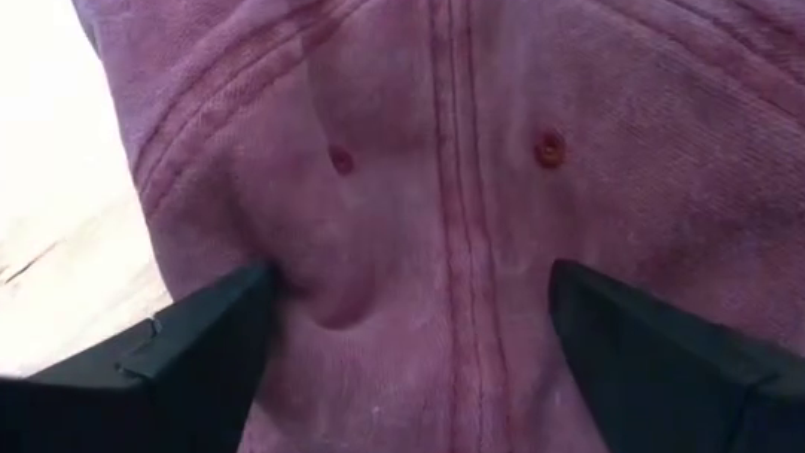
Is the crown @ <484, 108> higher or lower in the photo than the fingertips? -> Higher.
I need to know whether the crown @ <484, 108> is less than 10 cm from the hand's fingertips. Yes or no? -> Yes.
